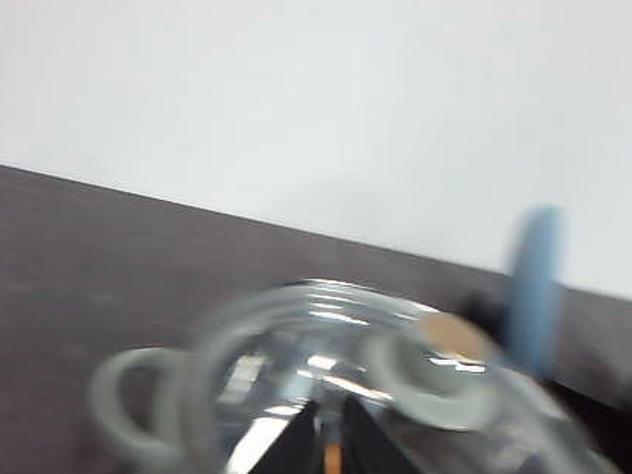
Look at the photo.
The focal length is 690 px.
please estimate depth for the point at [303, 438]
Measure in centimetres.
10.6 cm
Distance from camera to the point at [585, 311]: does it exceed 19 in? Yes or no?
yes
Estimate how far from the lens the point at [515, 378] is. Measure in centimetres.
44.6 cm
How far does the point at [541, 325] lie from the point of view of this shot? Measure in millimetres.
545 mm
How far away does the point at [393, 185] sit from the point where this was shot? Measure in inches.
33.7 in
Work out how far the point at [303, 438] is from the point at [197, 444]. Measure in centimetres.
21.6 cm
